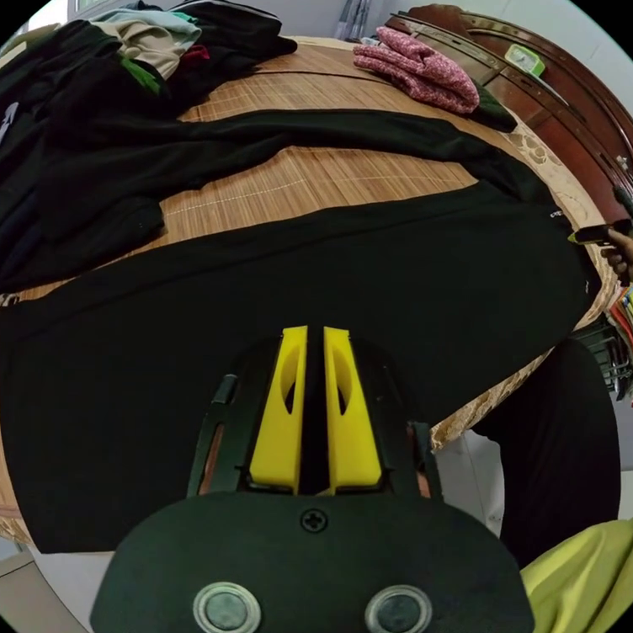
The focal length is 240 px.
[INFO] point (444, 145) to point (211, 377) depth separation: 186 mm.
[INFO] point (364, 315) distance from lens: 184 mm.
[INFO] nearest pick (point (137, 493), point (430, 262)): Point (137, 493).
